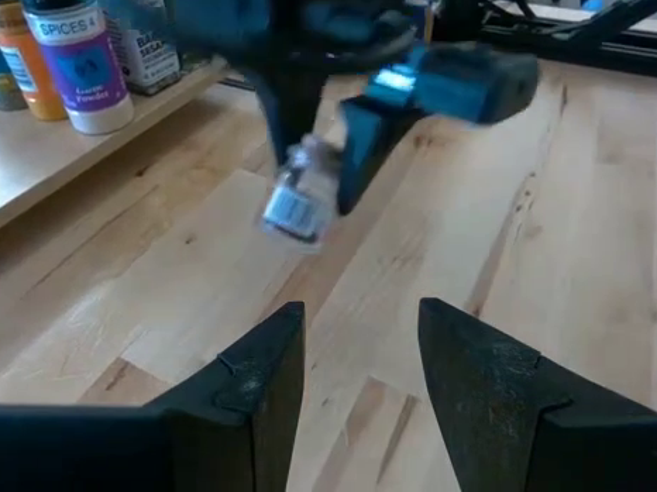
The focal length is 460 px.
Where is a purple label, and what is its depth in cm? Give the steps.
Pixel: (83, 68)
Opposite edges: (75, 44), (98, 109)
Size in pixels = sqrt((98 - 75)**2 + (109 - 44)**2) = 69 px
Actual size ~ 4.5 cm
Distance = focal length * actual size / size in pixels = 460 * 4.5 / 69 = 30.0 cm
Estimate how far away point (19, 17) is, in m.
0.305
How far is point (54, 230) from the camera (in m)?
0.337
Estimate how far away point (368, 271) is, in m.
0.300
